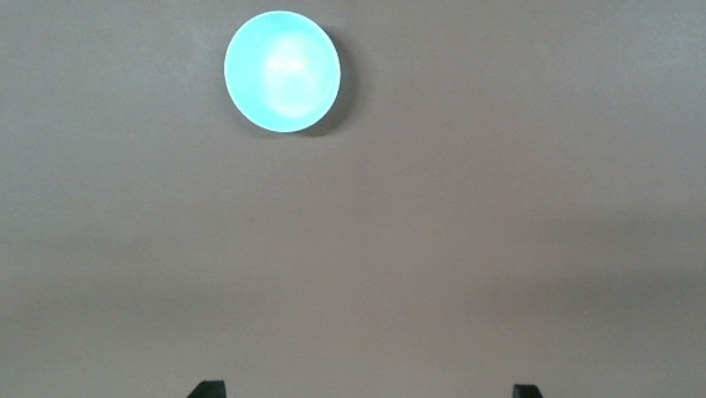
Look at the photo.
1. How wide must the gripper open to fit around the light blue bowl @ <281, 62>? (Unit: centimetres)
11.9 cm
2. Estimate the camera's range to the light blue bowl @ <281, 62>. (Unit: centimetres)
53.4 cm
